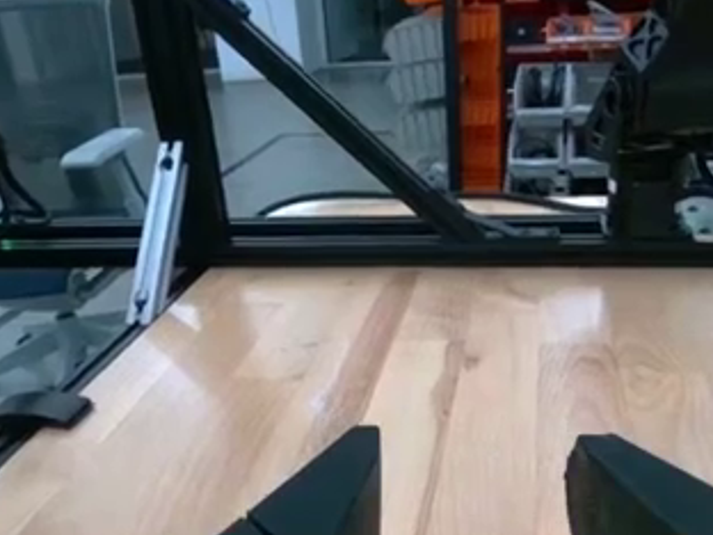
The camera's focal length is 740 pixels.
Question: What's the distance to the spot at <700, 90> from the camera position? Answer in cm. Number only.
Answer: 49.9

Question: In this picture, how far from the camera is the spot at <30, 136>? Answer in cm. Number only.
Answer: 201.9

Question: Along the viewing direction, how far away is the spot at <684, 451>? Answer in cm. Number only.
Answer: 34.4

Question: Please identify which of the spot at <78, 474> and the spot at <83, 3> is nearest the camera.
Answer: spot at <78, 474>

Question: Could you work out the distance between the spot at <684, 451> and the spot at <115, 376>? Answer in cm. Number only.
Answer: 34.0

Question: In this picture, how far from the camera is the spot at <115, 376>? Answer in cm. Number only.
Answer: 47.6

